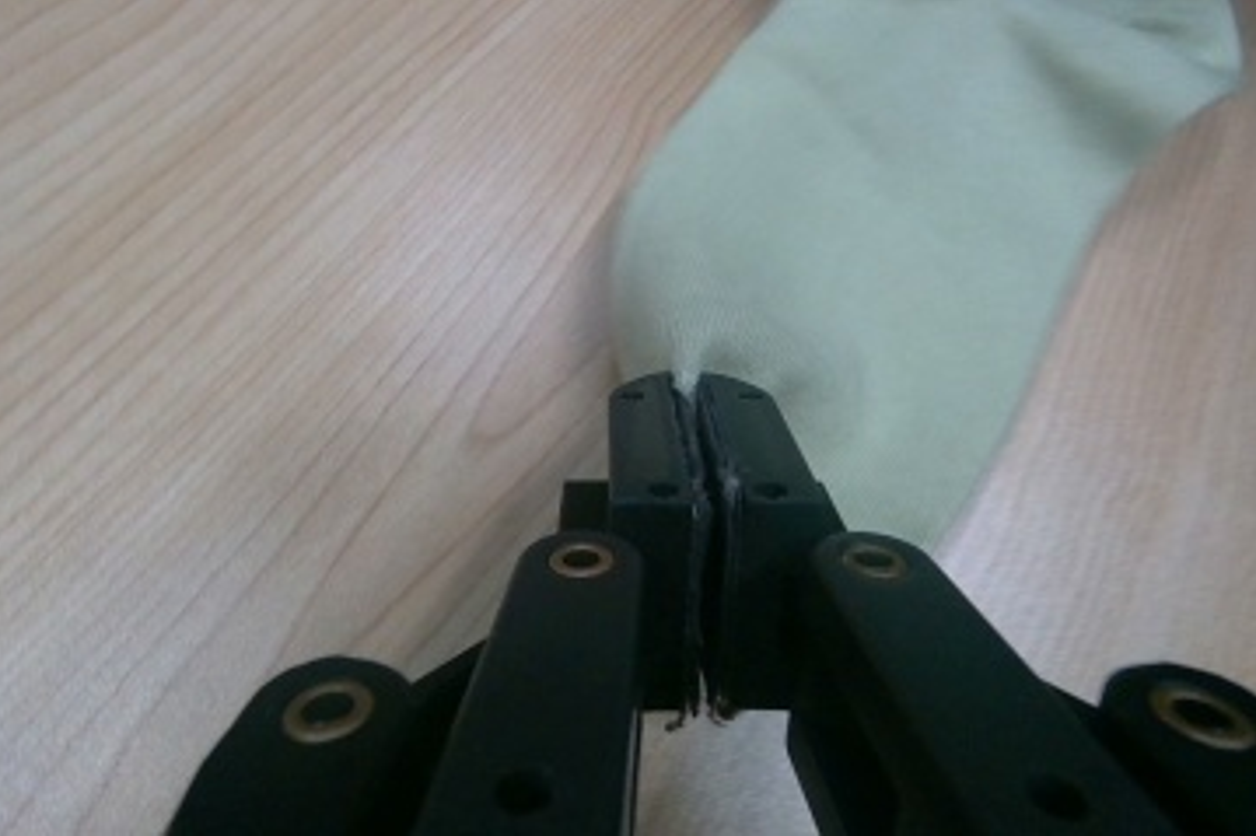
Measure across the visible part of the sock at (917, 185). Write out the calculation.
Physical size ≈ 7.9 cm
Opposite edges: (730, 67), (1067, 280)
Size in pixels = √((1067 - 730)² + (280 - 67)²) = 399 px
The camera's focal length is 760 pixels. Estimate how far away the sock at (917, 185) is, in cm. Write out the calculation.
Depth = focal length × physical size / size in pixels = 760 × 7.9 / 399 = 15.0 cm
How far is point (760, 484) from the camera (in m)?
0.079
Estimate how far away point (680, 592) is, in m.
0.078
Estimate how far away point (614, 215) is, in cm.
14.2
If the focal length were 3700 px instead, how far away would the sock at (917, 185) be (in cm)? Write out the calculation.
Depth = focal length × physical size / size in pixels = 3700 × 7.9 / 399 = 73.3 cm
